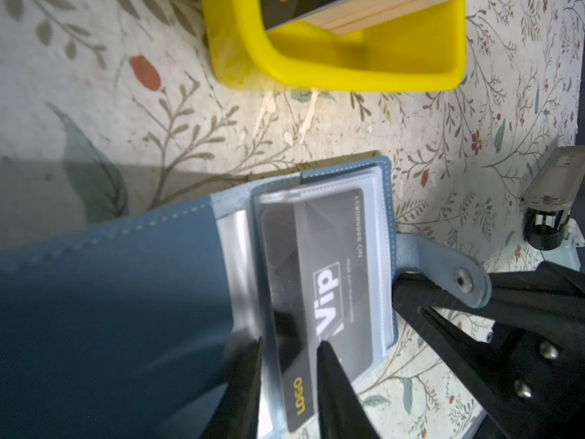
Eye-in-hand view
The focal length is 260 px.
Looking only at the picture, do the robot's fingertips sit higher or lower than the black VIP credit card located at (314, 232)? Lower
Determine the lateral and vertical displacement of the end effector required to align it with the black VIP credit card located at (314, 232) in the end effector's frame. 10 millimetres right; 38 millimetres up
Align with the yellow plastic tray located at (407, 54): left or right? Right
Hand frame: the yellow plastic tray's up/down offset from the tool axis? 94 millimetres up
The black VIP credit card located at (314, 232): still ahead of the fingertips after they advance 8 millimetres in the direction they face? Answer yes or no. Yes
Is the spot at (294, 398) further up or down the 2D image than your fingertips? Down
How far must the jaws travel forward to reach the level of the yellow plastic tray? 60 millimetres
